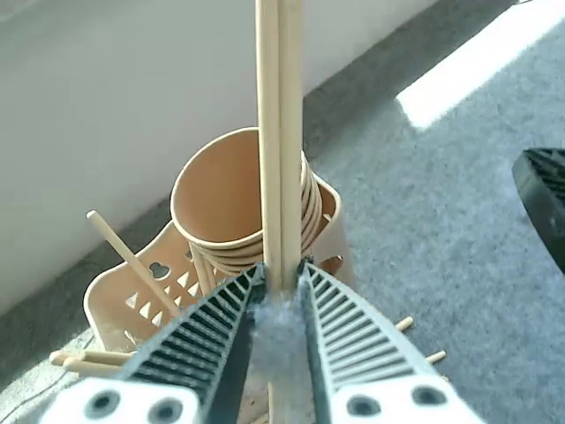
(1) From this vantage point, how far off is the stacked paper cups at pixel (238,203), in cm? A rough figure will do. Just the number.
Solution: 25
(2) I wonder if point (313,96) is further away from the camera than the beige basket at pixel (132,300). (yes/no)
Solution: Yes
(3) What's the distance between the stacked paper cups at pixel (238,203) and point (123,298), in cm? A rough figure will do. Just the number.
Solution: 9
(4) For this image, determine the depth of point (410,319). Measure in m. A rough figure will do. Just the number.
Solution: 0.33
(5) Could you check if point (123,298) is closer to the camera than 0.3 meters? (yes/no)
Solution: Yes
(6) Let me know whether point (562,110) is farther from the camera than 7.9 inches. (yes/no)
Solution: Yes
